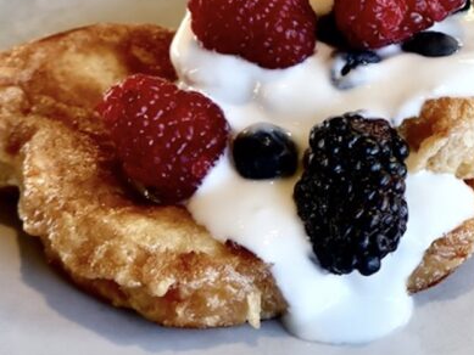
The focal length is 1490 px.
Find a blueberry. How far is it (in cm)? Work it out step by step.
Pixel: (265, 152)
Endpoints: (233, 146), (297, 158)
Size in pixels = √((297 - 233)² + (158 - 146)²) = 65 px
Actual size ≈ 1.2 cm
Depth = focal length × actual size / size in pixels = 1490 × 1.2 / 65 = 27.5 cm
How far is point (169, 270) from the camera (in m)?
0.26
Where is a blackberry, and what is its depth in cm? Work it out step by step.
Pixel: (353, 192)
Endpoints: (350, 271), (356, 114)
Size in pixels = √((356 - 350)² + (271 - 114)²) = 157 px
Actual size ≈ 2.7 cm
Depth = focal length × actual size / size in pixels = 1490 × 2.7 / 157 = 25.6 cm
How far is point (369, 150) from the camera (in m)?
0.26
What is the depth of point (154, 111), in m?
0.27
